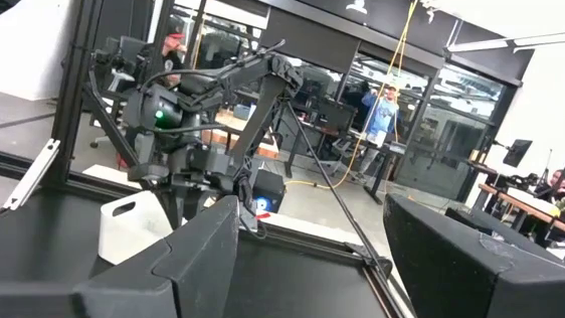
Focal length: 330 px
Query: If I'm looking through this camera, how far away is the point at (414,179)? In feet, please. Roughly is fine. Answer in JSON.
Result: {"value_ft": 16}
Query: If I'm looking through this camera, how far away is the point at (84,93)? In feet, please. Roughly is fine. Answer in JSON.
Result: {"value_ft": 2}
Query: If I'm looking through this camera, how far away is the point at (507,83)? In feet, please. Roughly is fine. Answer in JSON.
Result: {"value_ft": 15}
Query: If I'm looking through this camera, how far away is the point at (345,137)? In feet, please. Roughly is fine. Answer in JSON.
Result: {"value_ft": 14}
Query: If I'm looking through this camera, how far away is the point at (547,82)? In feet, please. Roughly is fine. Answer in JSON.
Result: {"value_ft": 14}
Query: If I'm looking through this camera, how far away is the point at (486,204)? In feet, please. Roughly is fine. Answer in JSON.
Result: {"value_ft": 11}
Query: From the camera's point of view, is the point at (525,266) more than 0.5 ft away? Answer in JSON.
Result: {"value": false}
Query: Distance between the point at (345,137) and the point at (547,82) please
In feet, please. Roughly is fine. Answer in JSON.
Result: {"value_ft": 9}
